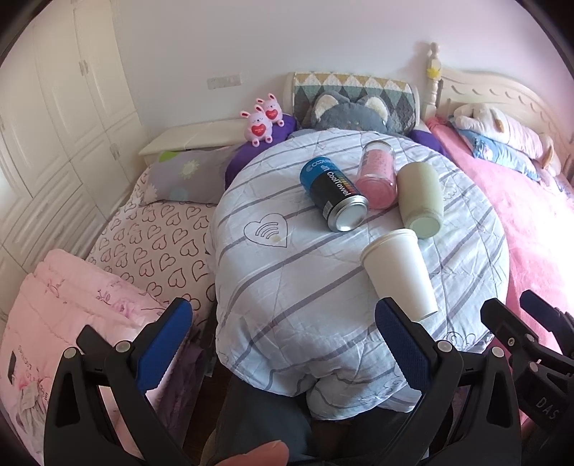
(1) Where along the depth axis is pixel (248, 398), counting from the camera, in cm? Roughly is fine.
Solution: 31 cm
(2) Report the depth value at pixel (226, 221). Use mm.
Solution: 344 mm
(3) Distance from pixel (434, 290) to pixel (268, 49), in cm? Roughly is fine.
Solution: 141 cm
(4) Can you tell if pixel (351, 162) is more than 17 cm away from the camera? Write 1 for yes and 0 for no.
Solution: 1
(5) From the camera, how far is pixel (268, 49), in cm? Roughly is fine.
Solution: 96 cm
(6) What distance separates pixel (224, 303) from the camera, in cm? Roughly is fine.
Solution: 30 cm
